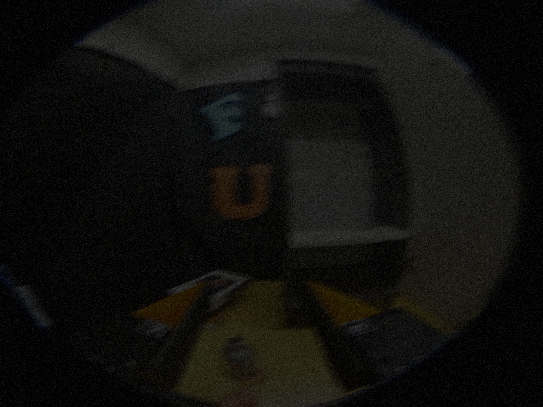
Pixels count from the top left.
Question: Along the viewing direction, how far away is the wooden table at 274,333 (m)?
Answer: 0.401 m

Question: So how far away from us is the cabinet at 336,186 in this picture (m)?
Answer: 0.651 m

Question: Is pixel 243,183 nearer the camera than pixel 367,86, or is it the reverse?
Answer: Pixel 367,86

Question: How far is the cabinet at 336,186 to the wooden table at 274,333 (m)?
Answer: 0.609 m

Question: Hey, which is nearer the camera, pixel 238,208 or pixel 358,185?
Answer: Pixel 358,185

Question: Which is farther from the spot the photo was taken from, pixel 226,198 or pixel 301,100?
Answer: Pixel 226,198

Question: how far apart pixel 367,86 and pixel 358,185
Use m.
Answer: 0.444 m

